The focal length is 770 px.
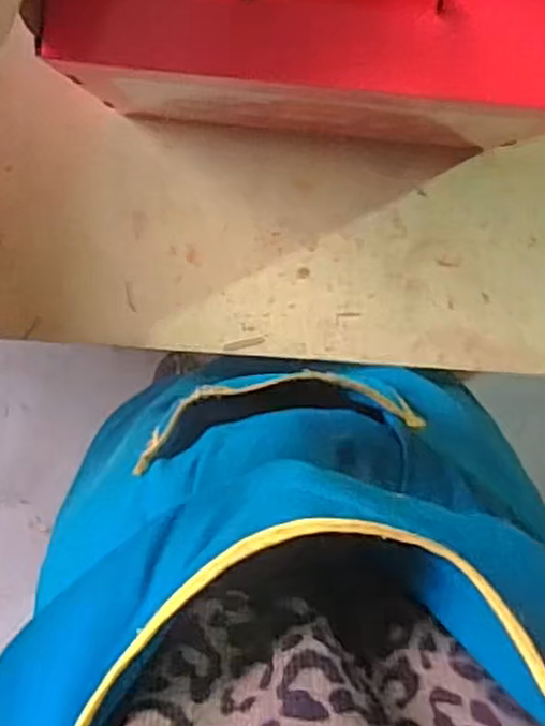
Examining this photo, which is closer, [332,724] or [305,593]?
[332,724]

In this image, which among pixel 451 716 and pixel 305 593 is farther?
pixel 305 593

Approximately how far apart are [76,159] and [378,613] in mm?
522

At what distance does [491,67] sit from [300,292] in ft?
1.046

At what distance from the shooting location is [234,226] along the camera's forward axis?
27.55 inches

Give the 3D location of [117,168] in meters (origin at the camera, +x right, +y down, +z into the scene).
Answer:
(-0.141, -0.178, 0.681)

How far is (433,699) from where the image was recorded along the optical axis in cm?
26.3

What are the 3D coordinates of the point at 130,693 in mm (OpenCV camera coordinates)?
(-44, 99, 260)

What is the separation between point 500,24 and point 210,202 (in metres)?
0.339

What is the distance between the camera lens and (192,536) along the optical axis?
12.35 inches

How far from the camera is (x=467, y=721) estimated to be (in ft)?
0.834

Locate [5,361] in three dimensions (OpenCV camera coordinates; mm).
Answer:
(-483, -9, 1412)

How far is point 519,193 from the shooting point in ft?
2.269

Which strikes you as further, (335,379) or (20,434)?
(20,434)

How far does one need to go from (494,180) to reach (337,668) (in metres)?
0.538

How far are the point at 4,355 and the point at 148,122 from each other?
0.846 meters

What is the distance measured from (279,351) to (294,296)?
0.172ft

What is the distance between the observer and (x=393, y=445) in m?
0.510

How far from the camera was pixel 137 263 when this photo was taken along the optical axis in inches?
27.52

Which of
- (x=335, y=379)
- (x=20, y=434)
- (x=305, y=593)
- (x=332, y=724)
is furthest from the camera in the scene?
(x=20, y=434)

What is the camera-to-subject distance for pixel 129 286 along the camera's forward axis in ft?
2.307

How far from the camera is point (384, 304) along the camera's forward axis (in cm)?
71.0

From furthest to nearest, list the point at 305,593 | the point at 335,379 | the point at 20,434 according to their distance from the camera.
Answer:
the point at 20,434 → the point at 335,379 → the point at 305,593
